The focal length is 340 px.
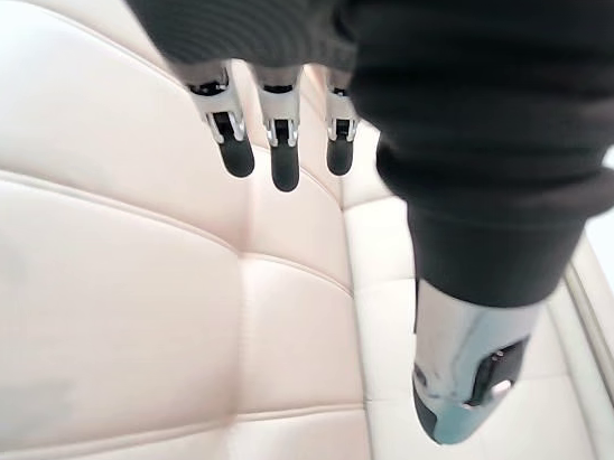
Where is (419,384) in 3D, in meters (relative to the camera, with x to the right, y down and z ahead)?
(0.056, 0.077, 0.162)

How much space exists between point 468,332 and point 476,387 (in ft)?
0.136

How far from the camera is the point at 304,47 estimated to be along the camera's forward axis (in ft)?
0.263

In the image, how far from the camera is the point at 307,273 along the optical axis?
19.33 inches

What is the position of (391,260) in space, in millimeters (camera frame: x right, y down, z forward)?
(163, 58, 639)

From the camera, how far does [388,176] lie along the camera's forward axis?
9.5 centimetres

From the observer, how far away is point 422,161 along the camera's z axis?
8.4 cm

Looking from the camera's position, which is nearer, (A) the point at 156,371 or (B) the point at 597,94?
(B) the point at 597,94

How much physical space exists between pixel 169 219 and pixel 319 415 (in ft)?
0.950

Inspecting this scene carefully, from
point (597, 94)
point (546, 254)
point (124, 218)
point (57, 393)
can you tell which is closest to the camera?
point (597, 94)

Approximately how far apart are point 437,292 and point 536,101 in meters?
0.068

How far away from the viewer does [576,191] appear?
0.080 metres

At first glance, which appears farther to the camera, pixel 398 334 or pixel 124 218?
pixel 398 334

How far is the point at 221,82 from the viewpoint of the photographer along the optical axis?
13.1 cm

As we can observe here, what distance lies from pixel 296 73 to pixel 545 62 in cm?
9.2

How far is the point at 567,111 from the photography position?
0.223ft

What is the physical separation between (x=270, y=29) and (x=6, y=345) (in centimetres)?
24.1

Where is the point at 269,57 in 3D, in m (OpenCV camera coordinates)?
(-0.009, -0.042, 0.086)

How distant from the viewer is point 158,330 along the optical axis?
0.938ft

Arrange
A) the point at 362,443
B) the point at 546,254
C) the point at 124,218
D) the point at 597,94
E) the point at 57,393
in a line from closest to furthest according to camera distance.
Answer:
the point at 597,94, the point at 546,254, the point at 57,393, the point at 124,218, the point at 362,443

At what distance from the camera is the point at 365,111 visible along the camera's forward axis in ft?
0.271

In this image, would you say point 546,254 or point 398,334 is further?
point 398,334

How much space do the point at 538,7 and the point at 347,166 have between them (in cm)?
13.4
